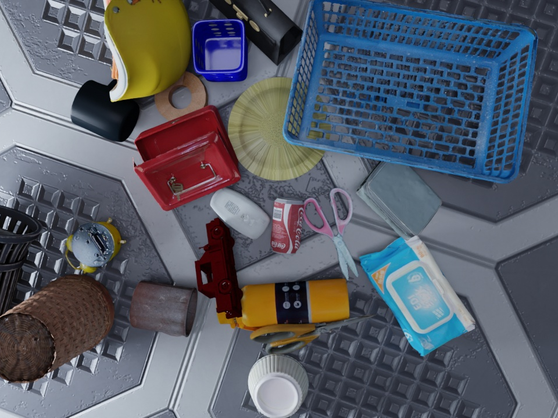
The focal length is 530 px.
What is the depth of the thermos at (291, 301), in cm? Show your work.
Opposite edges: (217, 313), (349, 303)
Actual size parallel to the image plane ≈ 23.8 cm
Size in the image = √((349 - 217)² + (313 - 303)²) = 132 px
Distance from the camera = focal length × actual size / size in the image = 530 × 23.8 / 132 = 95.6 cm
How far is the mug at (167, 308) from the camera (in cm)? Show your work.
Opposite edges: (130, 304), (195, 314)
Actual size parallel to the image plane ≈ 12.2 cm
Size in the image = √((195 - 130)² + (314 - 304)²) = 66 px
Distance from the camera = focal length × actual size / size in the image = 530 × 12.2 / 66 = 98.0 cm
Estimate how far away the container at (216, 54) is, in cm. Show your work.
Opposite edges: (220, 19), (220, 82)
Actual size parallel to the image plane ≈ 10.6 cm
Size in the image = 82 - 19 = 63 px
Distance from the camera = focal length × actual size / size in the image = 530 × 10.6 / 63 = 89.2 cm
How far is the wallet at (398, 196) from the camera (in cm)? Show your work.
Opposite edges: (372, 170), (428, 223)
Actual size parallel to the image plane ≈ 13.2 cm
Size in the image = √((428 - 372)² + (223 - 170)²) = 77 px
Distance from the camera = focal length × actual size / size in the image = 530 × 13.2 / 77 = 90.9 cm
